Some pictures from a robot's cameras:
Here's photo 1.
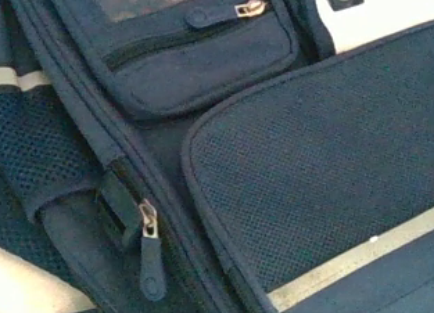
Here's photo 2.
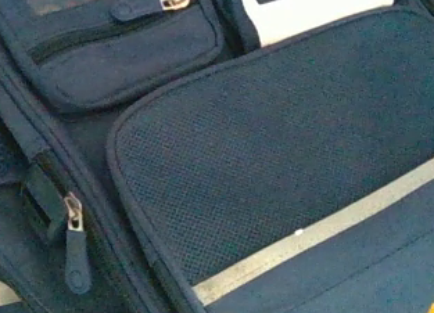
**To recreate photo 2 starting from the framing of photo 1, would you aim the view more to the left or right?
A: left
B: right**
B

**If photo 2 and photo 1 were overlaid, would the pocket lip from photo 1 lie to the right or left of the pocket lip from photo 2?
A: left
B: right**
B

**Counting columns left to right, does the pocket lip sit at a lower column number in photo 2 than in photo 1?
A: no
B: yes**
B

